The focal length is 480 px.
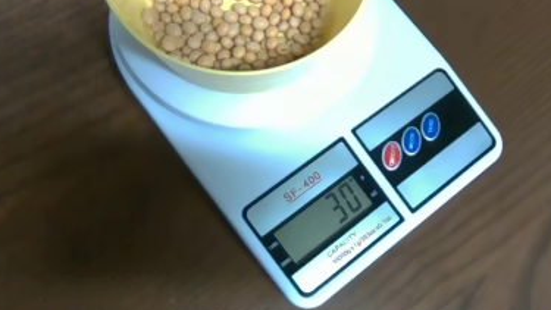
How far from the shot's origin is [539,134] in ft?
0.93

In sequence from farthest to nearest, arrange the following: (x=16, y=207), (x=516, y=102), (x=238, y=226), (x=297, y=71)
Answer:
1. (x=516, y=102)
2. (x=16, y=207)
3. (x=238, y=226)
4. (x=297, y=71)

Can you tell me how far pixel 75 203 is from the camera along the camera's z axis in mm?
258

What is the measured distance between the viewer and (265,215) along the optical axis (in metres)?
0.24

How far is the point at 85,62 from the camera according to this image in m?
0.28

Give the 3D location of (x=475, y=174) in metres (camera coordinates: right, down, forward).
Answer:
(0.111, 0.011, 0.257)

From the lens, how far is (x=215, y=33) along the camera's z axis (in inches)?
9.20

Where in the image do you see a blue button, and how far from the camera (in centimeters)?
(410, 138), 25.7 centimeters

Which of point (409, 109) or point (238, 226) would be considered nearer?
point (238, 226)

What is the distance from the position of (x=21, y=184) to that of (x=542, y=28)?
0.33m

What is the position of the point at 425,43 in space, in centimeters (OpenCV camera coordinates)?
(8.6, -6.3, 27.2)

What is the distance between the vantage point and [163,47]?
0.748 feet

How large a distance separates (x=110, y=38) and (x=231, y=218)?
0.12 m

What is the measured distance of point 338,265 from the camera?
0.23 meters

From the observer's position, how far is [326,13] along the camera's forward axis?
0.24 m

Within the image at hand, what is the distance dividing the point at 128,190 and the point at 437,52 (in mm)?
188

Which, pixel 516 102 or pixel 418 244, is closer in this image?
pixel 418 244

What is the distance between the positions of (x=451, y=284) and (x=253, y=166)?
0.413 feet
